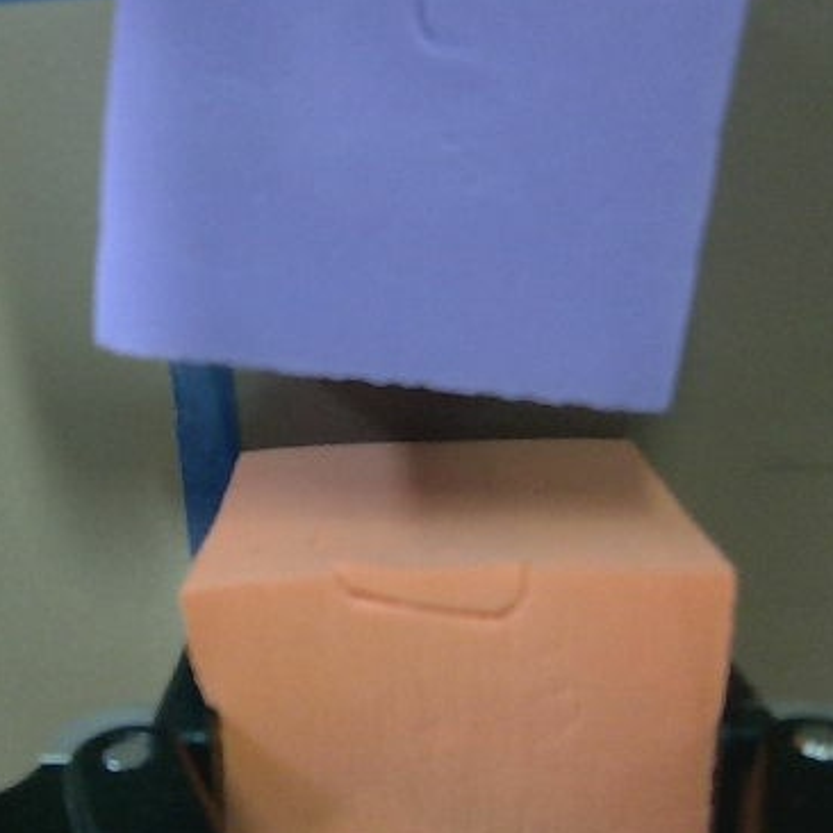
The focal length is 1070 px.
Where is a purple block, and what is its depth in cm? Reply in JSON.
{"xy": [419, 94], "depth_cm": 9.9}
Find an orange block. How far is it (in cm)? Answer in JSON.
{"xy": [458, 645], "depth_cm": 10.7}
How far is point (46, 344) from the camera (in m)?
0.170
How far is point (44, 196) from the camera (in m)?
0.165
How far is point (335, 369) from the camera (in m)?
0.105
